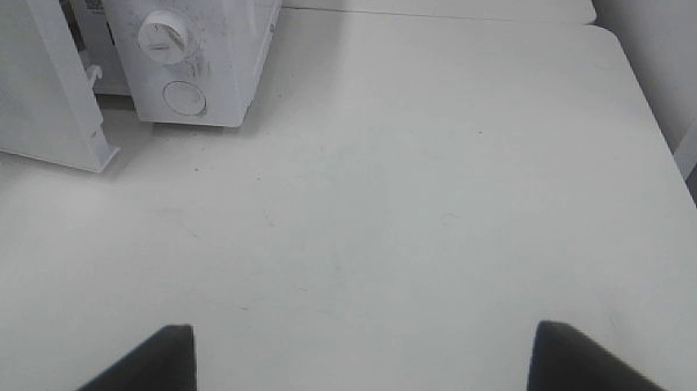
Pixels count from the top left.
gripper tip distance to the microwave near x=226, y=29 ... 0.390 metres
